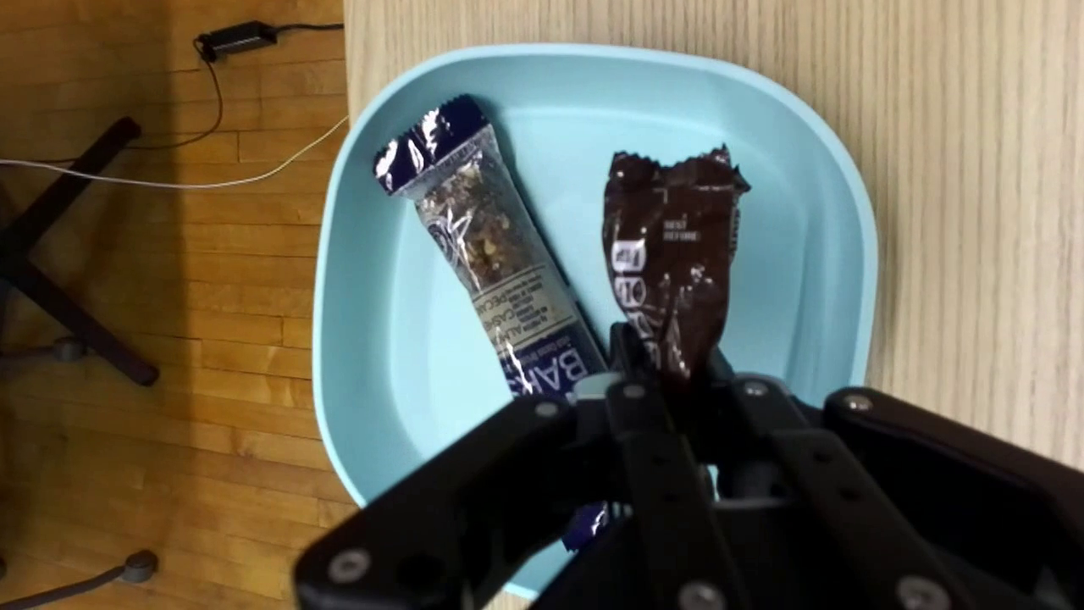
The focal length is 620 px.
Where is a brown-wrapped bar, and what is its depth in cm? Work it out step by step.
Location: (678, 246)
Edge pixels: (649, 354), (681, 161)
Size in pixels = √((681 − 649)² + (354 − 161)²) = 196 px
Real size ≈ 4.4 cm
Distance = focal length × real size / size in pixels = 620 × 4.4 / 196 = 13.9 cm
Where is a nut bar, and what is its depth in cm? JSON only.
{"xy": [487, 236], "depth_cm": 21.8}
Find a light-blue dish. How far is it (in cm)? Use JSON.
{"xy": [788, 339], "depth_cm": 21.2}
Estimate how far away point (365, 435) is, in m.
0.257
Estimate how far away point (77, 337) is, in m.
1.325
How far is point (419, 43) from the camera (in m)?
0.254
